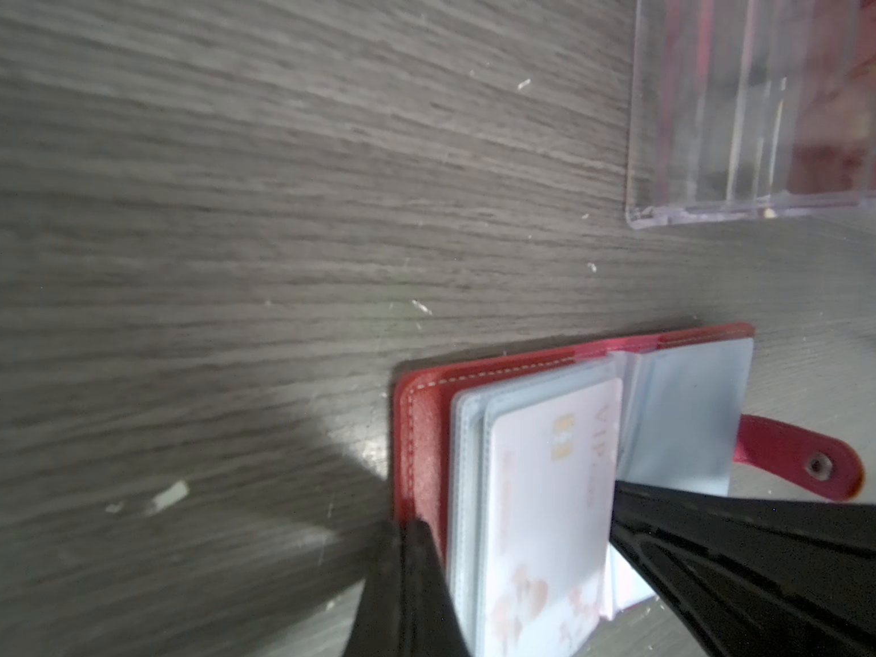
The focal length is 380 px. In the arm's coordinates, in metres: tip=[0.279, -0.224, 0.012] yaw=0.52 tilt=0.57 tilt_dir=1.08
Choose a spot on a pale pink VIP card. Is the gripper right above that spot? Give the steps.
Pale pink VIP card: at (552, 443)
Going straight down, the gripper lands at: (386, 542)
Gap right in the picture ≈ 0.042 m
Gap up in the picture ≈ 0.021 m
Picture right, in the arm's axes = (cos(yaw), sin(yaw)) = (cos(0.52), sin(0.52)) = (0.868, 0.497)
Picture up, in the arm's axes = (-sin(yaw), cos(yaw)) = (-0.497, 0.868)
Move = gap right × picture right + gap up × picture up = 0.042 × (0.868, 0.497) + 0.021 × (-0.497, 0.868) = (0.026, 0.039) m
Target = tip + move = (0.279, -0.224) + (0.026, 0.039) = (0.305, -0.185) m
Length of the move = √(0.026² + 0.039²) = 0.047 m
Lined up (within 0.02 m)? 0.047 ≥ 0.02, so no
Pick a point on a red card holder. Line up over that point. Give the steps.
Red card holder: at (799, 455)
Going straight down, the gripper lands at: (386, 542)
Gap right in the picture ≈ 0.139 m
Gap up in the picture ≈ 0.003 m
Picture right, in the arm's axes = (cos(yaw), sin(yaw)) = (cos(0.52), sin(0.52)) = (0.868, 0.497)
Picture up, in the arm's axes = (-sin(yaw), cos(yaw)) = (-0.497, 0.868)
Move = gap right × picture right + gap up × picture up = 0.139 × (0.868, 0.497) + 0.003 × (-0.497, 0.868) = (0.119, 0.072) m
Target = tip + move = (0.279, -0.224) + (0.119, 0.072) = (0.398, -0.152) m
Length of the move = √(0.119² + 0.072²) = 0.139 m
Lined up before the move (within 0.02 m)? 0.139 ≥ 0.02, so no
